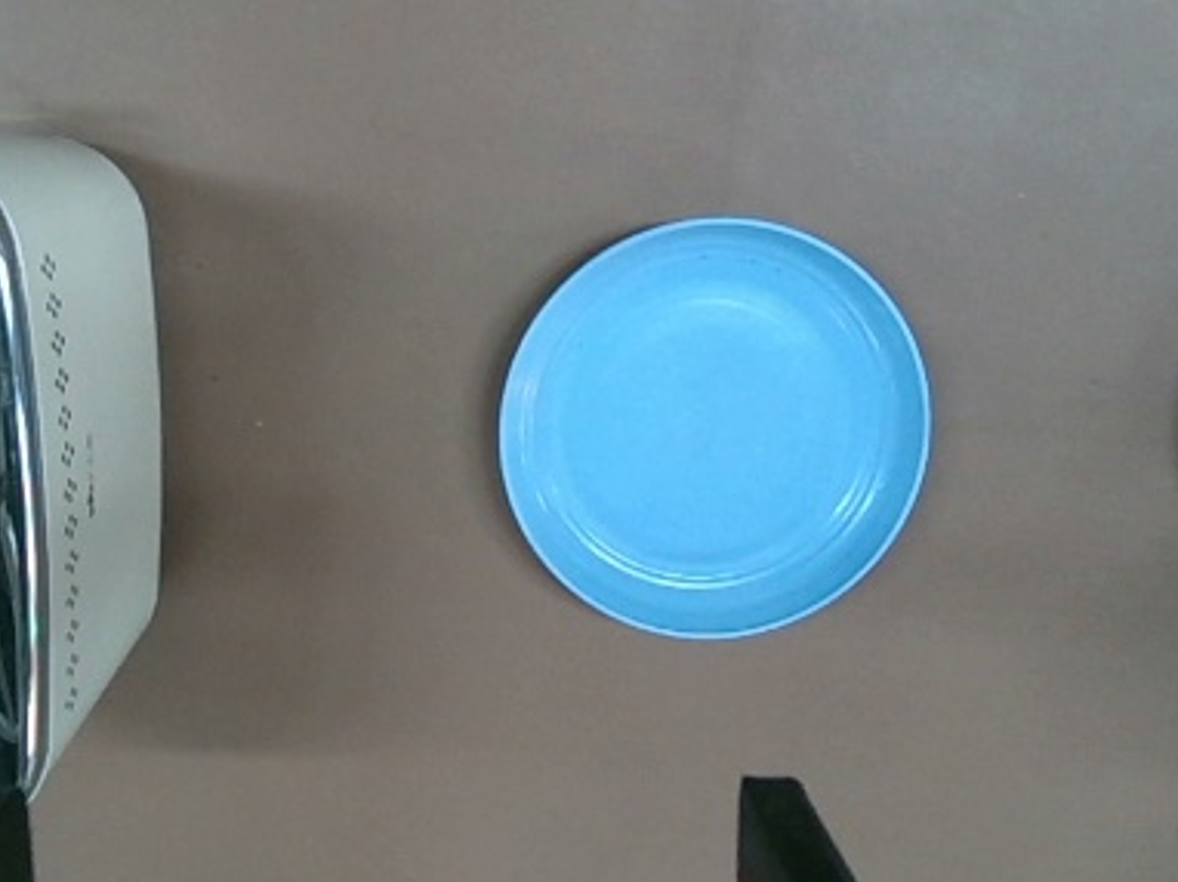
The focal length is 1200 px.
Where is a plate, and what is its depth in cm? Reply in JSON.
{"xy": [716, 408], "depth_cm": 56.1}
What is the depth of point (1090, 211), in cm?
55.5
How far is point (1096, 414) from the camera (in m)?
0.57
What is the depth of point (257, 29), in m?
0.54
